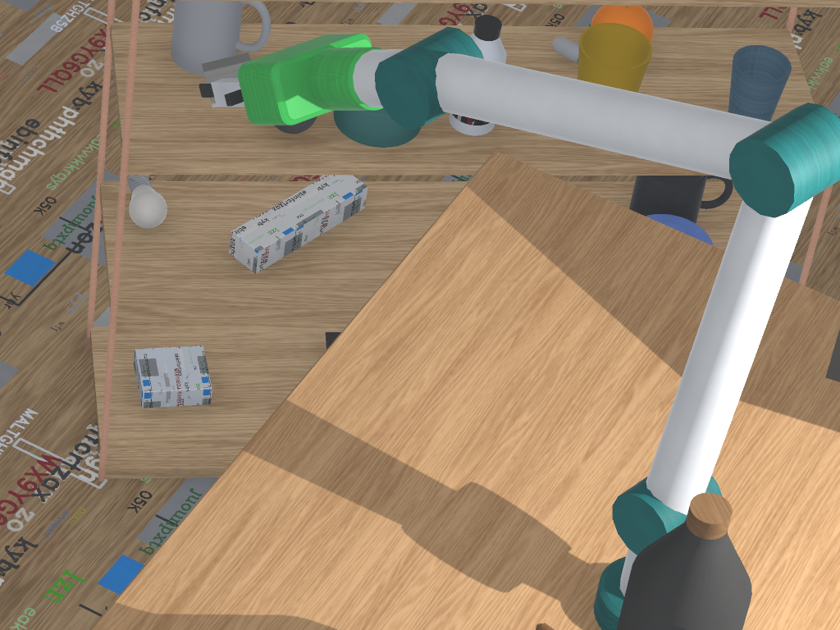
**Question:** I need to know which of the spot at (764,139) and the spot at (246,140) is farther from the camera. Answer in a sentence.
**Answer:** The spot at (246,140) is deeper.

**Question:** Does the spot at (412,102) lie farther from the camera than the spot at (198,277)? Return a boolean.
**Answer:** False

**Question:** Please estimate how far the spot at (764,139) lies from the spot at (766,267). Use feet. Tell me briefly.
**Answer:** Roughly 0.4 ft in a straight line.

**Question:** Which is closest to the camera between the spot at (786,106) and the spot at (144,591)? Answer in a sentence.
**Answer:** The spot at (144,591) is nearer the lens.

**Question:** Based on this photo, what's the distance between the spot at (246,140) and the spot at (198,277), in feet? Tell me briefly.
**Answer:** Looks like 0.8 ft.

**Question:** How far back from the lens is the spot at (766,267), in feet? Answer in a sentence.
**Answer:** The depth is 7.4 ft.

